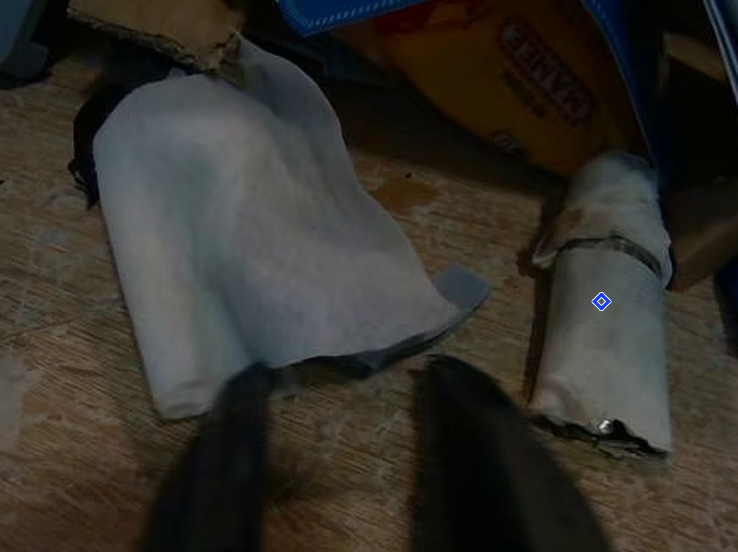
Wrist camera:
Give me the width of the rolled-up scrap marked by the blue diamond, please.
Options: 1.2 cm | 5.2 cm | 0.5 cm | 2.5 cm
2.5 cm
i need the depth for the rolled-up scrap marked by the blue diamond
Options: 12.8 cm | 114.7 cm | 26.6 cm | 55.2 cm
12.8 cm
